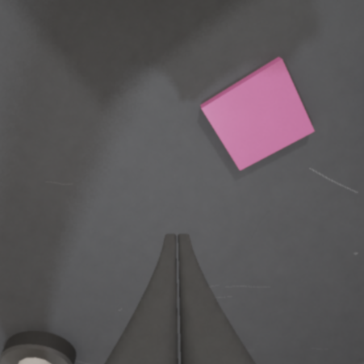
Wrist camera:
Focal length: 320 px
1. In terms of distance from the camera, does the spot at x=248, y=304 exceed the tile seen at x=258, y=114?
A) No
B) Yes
B) Yes
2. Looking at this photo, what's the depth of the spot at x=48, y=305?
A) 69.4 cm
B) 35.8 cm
B) 35.8 cm
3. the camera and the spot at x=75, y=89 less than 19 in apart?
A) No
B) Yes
B) Yes
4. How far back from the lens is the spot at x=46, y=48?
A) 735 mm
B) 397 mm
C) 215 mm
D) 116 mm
C) 215 mm
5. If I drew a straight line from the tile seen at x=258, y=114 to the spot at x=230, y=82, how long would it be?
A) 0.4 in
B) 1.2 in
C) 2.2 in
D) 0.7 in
B) 1.2 in
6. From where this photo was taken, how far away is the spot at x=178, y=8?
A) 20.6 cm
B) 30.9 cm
A) 20.6 cm
